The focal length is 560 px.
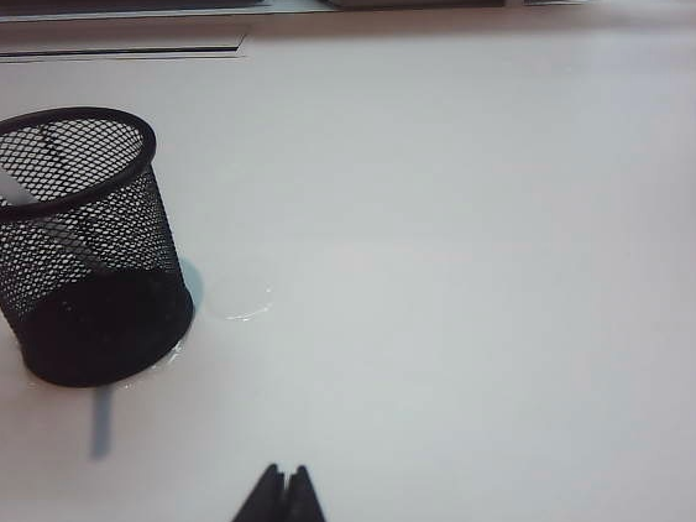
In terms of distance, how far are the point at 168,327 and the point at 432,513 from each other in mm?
149

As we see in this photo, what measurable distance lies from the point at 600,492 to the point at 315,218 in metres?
0.220

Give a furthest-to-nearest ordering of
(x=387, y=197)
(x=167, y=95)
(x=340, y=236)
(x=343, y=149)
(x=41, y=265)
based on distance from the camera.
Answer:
(x=167, y=95) > (x=343, y=149) > (x=387, y=197) > (x=340, y=236) > (x=41, y=265)

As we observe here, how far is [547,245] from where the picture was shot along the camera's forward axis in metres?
0.331

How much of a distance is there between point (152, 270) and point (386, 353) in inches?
4.57

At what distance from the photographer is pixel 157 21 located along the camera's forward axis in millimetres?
702

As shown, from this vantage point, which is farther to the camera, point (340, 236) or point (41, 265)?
point (340, 236)

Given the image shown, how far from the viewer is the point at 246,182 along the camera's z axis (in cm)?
39.8

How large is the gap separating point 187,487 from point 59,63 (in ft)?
1.778

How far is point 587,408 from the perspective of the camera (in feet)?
0.793

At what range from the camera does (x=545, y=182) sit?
15.18 inches

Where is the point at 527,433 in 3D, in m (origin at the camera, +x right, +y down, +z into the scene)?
(0.074, 0.071, 0.233)

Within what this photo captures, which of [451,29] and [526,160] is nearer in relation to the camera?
[526,160]

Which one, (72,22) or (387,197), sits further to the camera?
(72,22)

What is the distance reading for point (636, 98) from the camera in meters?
0.485

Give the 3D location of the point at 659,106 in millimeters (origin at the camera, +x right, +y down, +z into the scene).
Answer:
(256, -127, 471)

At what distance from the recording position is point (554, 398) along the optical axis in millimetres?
246

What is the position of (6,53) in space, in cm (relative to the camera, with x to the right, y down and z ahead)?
(-38.1, -23.1, 62.9)

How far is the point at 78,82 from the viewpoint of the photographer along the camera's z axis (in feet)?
1.827

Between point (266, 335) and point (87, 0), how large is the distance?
2.111 ft

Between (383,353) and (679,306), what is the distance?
0.505ft

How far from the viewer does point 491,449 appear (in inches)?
8.98

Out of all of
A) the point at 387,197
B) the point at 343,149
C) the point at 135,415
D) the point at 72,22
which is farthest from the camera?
the point at 72,22
